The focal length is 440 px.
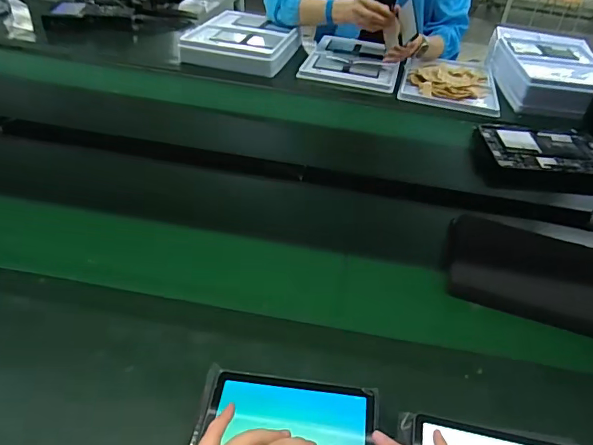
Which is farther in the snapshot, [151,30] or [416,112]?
[151,30]

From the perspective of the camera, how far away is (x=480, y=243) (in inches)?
25.22

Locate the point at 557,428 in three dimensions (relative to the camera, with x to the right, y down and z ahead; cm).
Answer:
(29.3, 23.0, 47.6)

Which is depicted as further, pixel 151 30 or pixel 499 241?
pixel 151 30

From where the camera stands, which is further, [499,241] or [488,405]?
[499,241]

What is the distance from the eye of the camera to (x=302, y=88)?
1086 millimetres

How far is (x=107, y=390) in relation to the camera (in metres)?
0.497

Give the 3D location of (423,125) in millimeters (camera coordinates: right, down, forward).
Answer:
(288, -219, 983)

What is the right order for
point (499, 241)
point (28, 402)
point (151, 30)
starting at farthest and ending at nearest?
point (151, 30), point (499, 241), point (28, 402)

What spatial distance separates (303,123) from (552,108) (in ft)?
1.933

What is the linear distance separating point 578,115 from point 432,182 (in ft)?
1.259

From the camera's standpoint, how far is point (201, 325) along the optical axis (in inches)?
21.97

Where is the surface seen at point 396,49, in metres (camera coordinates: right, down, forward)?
(0.246, -0.427, 1.076)

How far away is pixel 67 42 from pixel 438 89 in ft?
3.264

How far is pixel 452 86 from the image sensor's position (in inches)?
43.00

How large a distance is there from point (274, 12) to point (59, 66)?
564mm

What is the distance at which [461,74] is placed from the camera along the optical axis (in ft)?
3.856

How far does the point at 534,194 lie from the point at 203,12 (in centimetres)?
121.7

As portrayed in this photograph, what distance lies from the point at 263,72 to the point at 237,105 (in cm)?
11.3

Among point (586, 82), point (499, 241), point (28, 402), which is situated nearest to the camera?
point (28, 402)

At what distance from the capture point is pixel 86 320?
22.01 inches

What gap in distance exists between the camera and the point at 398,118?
3.323ft

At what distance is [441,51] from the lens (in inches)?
48.53
